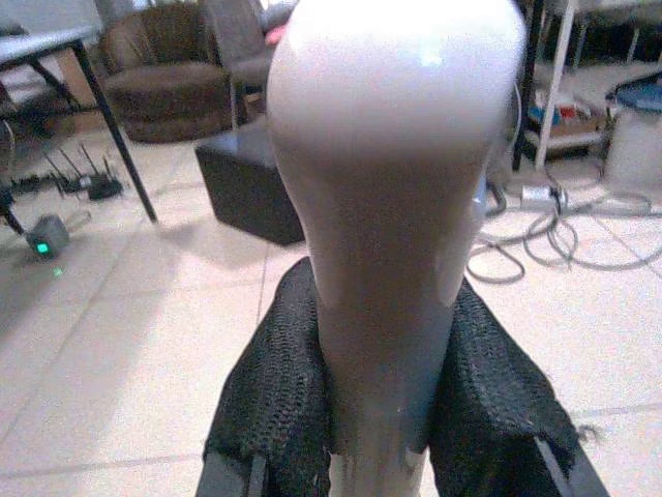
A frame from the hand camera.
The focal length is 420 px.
Looking at pixel (590,208) and pixel (369,404), what sits nearer the lens is pixel (369,404).
In this photo, of pixel (279,323) and pixel (25,387), the more distant one is pixel (25,387).
The straight-line distance between pixel (617,252) and pixel (279,323) is 132 cm.
The z-distance from the camera to pixel (623,377) is 84 cm.
Looking at pixel (617,252) and pixel (434,426), what sits nearer the lens is pixel (434,426).
The real-world distance between pixel (434,426) and pixel (590,208) is approximately 148 cm.
